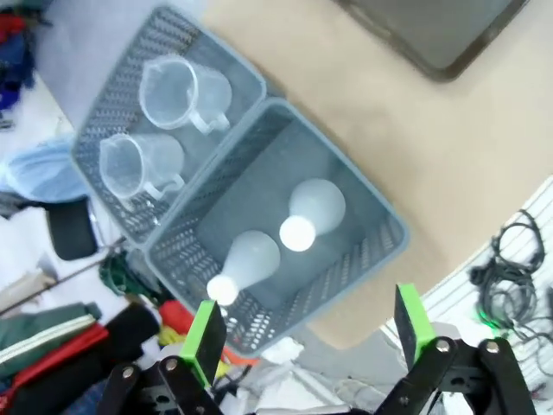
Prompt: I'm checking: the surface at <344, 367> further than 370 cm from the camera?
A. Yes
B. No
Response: B

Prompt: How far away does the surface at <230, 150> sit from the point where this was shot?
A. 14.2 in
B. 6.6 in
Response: A

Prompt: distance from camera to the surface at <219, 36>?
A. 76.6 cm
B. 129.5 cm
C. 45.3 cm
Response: C

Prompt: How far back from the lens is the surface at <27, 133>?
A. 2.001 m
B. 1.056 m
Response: A

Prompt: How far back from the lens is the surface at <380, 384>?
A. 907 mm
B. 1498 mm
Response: B

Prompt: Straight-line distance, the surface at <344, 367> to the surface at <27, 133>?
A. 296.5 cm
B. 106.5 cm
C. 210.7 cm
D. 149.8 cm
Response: A

